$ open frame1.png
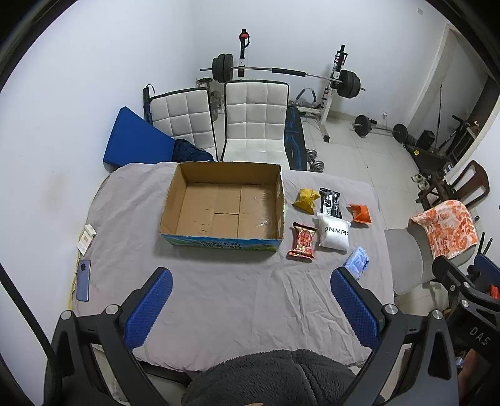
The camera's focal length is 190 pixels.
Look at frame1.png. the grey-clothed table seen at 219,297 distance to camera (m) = 0.484
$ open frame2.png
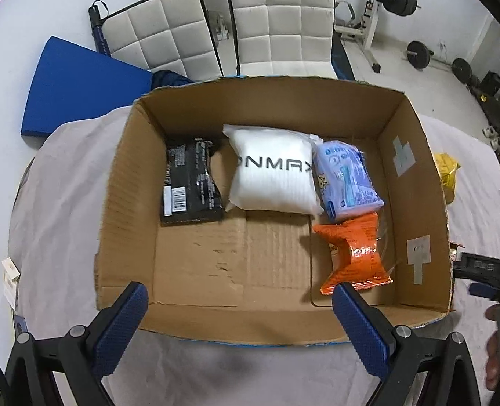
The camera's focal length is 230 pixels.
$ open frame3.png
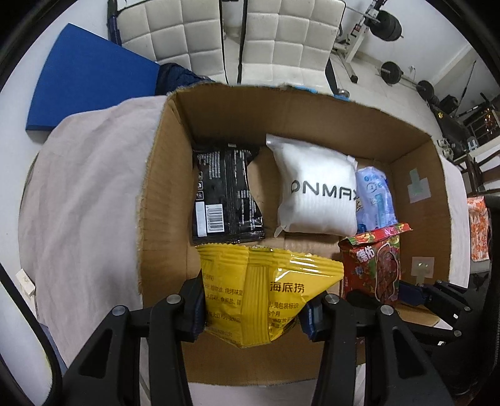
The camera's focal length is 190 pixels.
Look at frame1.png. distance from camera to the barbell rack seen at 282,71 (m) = 1.448
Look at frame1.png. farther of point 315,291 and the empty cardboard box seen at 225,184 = empty cardboard box seen at 225,184
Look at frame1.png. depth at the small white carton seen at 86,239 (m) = 0.505
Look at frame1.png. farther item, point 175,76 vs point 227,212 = point 175,76
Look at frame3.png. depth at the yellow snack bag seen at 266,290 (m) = 0.073
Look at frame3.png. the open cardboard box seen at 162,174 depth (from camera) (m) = 0.148
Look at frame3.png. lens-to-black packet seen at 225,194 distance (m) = 0.209
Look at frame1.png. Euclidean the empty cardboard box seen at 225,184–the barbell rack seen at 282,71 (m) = 1.516
